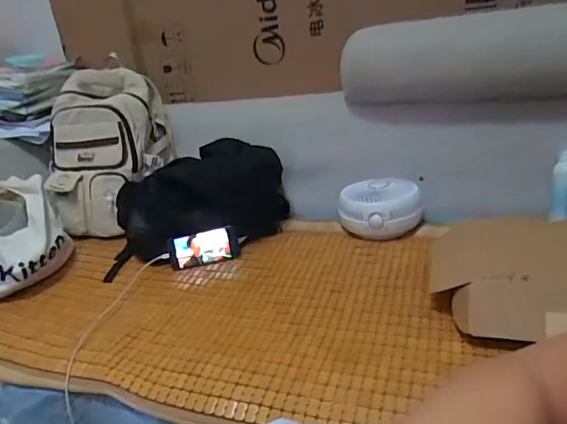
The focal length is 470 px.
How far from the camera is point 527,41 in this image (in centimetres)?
115.7

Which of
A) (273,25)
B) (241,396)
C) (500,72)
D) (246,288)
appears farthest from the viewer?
(273,25)

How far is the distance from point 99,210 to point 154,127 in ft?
0.923

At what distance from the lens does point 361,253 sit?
1.099 meters

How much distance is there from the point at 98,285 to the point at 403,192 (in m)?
0.757

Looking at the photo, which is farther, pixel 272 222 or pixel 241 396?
pixel 272 222

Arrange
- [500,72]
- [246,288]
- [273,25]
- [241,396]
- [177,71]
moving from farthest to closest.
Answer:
[177,71] → [273,25] → [500,72] → [246,288] → [241,396]

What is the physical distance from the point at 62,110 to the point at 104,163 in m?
0.205

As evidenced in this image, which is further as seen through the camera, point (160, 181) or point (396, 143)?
point (396, 143)

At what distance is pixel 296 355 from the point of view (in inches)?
31.76

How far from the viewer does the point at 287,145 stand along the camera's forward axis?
1277 mm

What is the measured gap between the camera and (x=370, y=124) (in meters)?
1.254

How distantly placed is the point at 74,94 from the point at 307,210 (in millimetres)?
757

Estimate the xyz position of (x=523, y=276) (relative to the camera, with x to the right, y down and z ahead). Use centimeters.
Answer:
(38.6, 10.6, 78.8)

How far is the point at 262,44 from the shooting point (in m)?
1.413

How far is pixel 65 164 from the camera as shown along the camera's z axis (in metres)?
1.346

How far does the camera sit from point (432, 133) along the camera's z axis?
1277mm

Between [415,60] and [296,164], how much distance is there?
39.3 cm

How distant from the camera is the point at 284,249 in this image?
3.817ft

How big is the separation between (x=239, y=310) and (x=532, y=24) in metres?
0.935

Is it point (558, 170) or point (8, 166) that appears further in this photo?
point (8, 166)

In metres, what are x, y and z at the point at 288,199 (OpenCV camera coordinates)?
(0.013, -0.034, 1.350)

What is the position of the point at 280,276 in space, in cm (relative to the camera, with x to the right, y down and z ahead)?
(-0.9, 14.5, 105.6)
